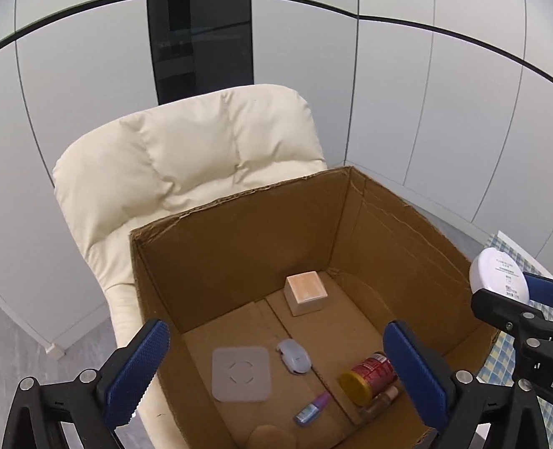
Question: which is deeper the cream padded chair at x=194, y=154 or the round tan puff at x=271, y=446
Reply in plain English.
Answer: I'd go with the cream padded chair.

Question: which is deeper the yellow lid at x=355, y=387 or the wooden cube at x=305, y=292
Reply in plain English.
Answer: I'd go with the wooden cube.

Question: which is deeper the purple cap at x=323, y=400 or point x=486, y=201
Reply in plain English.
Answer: I'd go with point x=486, y=201.

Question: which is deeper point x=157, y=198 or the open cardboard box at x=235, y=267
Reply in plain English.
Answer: I'd go with point x=157, y=198.

